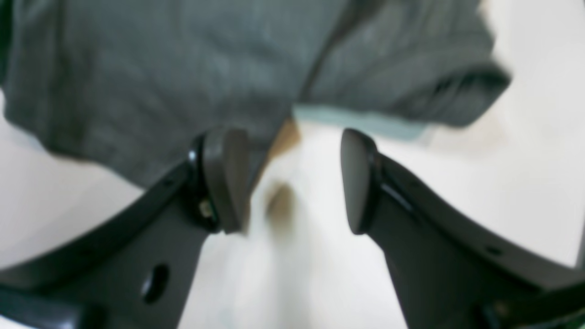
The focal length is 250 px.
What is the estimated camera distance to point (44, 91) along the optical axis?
0.460 ft

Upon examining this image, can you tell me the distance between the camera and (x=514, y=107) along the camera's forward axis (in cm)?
16.1

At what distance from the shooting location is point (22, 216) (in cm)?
13.4

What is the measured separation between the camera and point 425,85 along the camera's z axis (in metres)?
0.149

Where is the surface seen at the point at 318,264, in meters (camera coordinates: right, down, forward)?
(0.015, 0.058, 0.146)

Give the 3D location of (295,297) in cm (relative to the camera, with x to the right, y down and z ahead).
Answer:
(0.1, 7.6, 14.3)

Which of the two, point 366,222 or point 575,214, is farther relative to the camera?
point 575,214

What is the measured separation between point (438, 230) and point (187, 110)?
0.479ft

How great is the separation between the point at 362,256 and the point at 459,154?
0.088 meters

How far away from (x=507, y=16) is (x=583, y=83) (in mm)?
72

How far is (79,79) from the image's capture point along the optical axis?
0.148m

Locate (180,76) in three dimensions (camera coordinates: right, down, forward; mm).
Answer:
(-69, -54, 153)

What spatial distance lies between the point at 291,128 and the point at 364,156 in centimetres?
7.1

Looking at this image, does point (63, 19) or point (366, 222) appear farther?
point (63, 19)

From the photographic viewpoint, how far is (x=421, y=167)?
0.155 meters

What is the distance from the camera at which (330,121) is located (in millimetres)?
154

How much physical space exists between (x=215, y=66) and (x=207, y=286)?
129 millimetres

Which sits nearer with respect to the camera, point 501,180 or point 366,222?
point 366,222

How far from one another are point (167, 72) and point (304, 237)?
0.130m

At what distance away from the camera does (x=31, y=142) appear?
13.9 centimetres

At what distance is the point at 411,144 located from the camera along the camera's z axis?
0.154m
